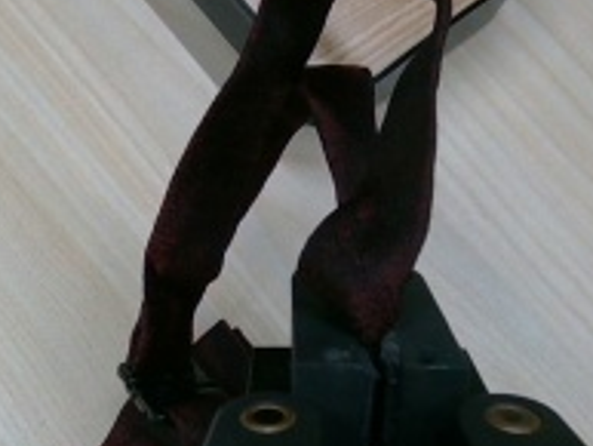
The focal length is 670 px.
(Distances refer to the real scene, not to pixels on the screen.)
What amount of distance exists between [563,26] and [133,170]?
165 millimetres

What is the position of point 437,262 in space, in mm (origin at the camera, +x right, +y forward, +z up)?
(47, 220, -13)

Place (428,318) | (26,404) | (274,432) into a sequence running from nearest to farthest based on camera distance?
(274,432), (428,318), (26,404)

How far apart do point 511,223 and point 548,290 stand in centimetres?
2.6

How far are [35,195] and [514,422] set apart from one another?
0.588 feet

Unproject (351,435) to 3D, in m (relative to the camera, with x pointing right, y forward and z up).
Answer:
(0.007, 0.080, -0.026)

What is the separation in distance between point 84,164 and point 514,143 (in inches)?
5.77

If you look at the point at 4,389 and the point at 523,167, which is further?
the point at 523,167

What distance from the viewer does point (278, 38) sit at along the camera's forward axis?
11.2 cm

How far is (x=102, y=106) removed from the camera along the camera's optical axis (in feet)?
0.73

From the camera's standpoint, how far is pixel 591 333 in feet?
0.72

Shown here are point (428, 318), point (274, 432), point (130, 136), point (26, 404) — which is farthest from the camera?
point (130, 136)

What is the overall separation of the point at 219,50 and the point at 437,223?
0.10 m

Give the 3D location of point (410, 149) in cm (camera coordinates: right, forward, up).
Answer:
(1.5, 8.9, 1.0)

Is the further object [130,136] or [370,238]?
[130,136]

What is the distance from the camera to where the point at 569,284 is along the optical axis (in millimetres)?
223

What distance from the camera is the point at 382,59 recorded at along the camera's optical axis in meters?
0.23

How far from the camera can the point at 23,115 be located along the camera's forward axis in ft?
0.72

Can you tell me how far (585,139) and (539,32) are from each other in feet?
0.14

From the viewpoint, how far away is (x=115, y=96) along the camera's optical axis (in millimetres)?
225

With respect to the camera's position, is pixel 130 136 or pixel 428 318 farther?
pixel 130 136

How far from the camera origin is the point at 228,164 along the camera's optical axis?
0.12 metres

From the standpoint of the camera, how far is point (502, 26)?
25.0 centimetres
